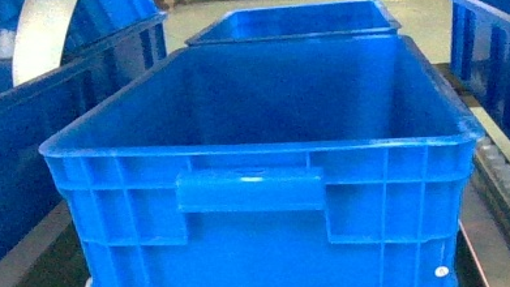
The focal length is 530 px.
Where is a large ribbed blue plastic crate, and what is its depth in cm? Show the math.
Position in the image: (282, 178)
Edge pixels: (56, 181), (465, 181)
Span in pixels = 465 − 56 = 409 px
Real span ≈ 29.9 cm
Distance from the camera = focal length × real span ÷ span in pixels = 530 × 29.9 ÷ 409 = 38.7 cm
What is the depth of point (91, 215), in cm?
40.9
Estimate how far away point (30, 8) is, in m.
0.72
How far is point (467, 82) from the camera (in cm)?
103.5
